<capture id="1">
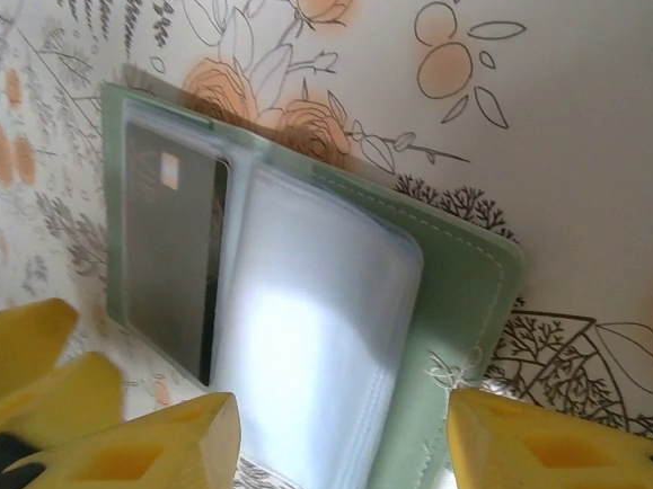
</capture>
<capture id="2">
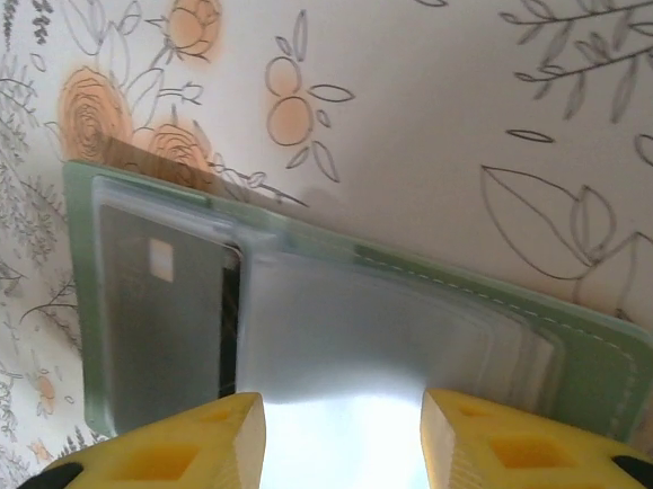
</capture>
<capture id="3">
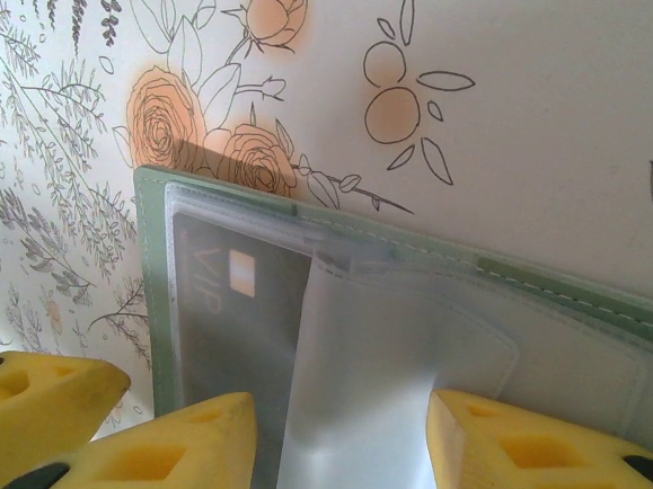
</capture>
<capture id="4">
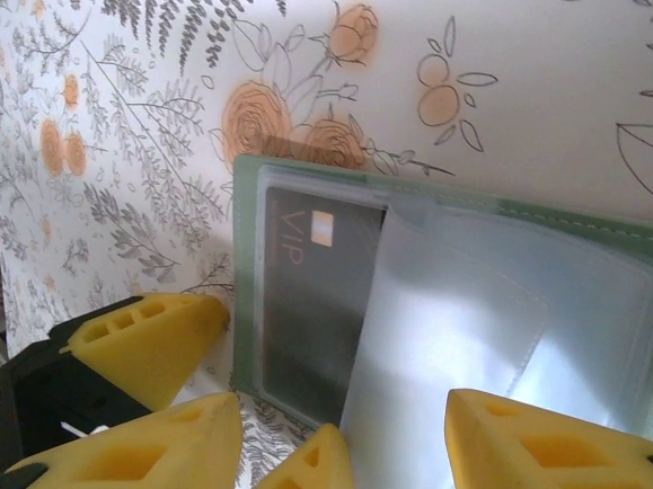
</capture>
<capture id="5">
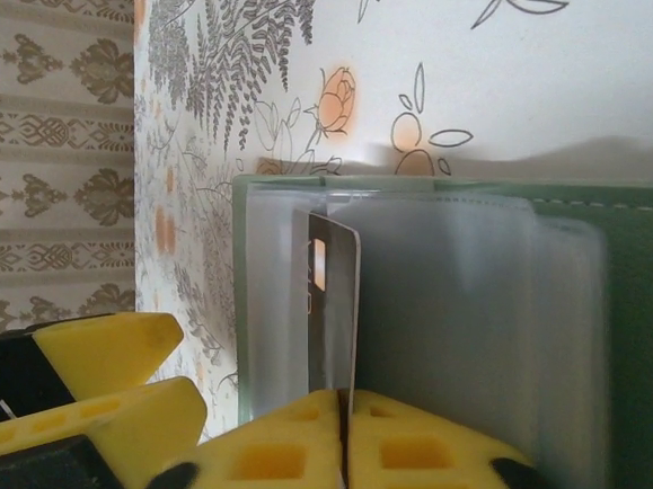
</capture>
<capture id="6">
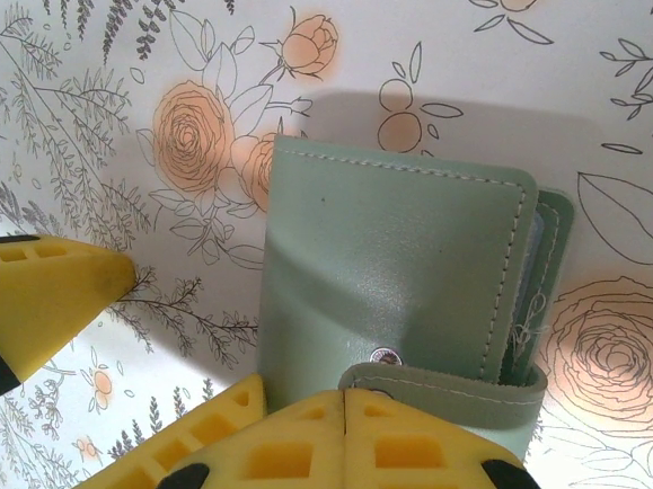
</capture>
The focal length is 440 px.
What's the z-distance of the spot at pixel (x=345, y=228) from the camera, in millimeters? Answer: 104
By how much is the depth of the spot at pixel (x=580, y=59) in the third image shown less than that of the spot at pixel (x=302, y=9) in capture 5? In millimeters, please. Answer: 69
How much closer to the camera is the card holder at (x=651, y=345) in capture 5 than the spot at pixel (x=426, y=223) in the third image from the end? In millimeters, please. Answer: 66
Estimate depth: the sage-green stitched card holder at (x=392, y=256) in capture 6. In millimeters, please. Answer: 100
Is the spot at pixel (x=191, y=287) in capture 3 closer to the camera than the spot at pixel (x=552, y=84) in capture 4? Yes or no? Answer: No
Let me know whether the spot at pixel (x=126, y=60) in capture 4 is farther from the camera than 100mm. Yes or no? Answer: Yes
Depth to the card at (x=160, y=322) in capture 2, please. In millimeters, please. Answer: 127
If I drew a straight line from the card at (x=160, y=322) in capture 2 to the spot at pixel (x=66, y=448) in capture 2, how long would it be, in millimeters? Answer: 128
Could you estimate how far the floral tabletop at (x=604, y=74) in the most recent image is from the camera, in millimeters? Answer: 94
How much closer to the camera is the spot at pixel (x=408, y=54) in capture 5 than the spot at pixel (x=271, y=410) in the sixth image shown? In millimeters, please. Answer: 40
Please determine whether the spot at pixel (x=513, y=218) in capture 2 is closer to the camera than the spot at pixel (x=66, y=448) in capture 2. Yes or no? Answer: Yes
